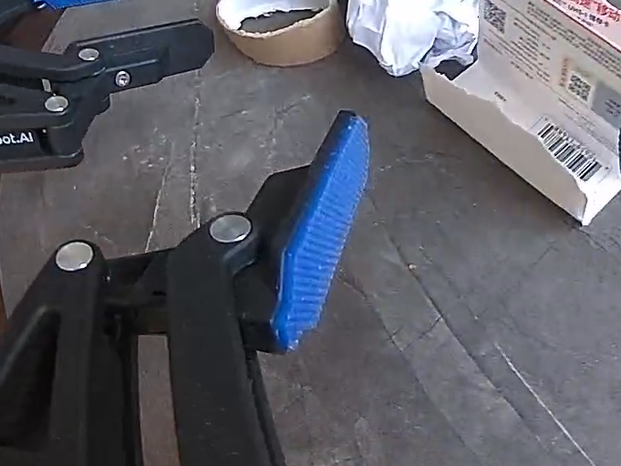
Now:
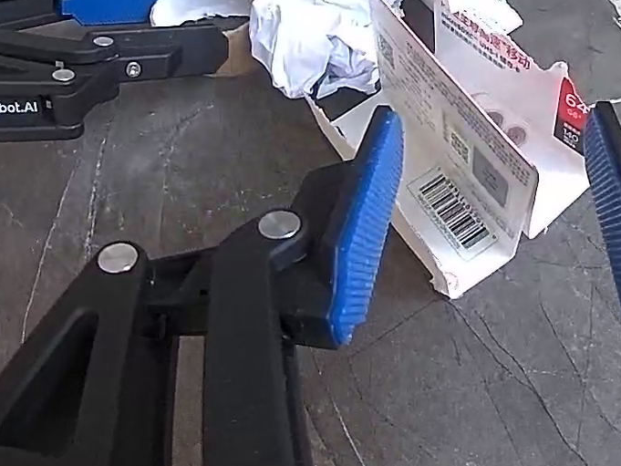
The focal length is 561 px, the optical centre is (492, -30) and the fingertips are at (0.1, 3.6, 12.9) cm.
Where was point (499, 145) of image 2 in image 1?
out of view
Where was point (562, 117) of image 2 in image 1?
out of view
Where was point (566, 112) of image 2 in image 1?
out of view
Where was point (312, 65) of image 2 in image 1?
[420, 41]
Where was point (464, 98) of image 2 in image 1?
[592, 40]
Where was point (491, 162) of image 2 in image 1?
[618, 90]
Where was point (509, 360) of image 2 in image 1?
out of view
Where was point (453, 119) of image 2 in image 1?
[577, 62]
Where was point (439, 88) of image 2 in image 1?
[565, 35]
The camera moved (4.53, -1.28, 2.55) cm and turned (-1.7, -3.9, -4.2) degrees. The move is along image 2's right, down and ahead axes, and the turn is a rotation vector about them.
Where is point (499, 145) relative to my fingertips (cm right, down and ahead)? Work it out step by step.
In image 1: out of view, so can't triangulate
Estimated depth ~ 12.3 cm
Right of the camera ~ 0.2 cm
Down from the camera ~ 4.0 cm
From the fingertips = (right, down, depth) - fingertips = (0.2, 4.0, 12.3) - (0.1, 3.6, 12.9) = (0.1, 0.4, -0.6) cm
Would the fingertips close on that exact spot? yes
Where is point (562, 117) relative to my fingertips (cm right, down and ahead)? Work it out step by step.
In image 1: out of view, so can't triangulate
Estimated depth ~ 15.4 cm
Right of the camera = (x - centre x) * depth / focal length = (562 - 492) * 15.4 / 561 = 1.9 cm
Down from the camera = (y - centre y) * depth / focal length = (117 - (-30)) * 15.4 / 561 = 4.0 cm
From the fingertips = (right, down, depth) - fingertips = (1.9, 4.0, 15.4) - (0.1, 3.6, 12.9) = (1.8, 0.4, 2.5) cm
Would the fingertips close on that exact spot? no
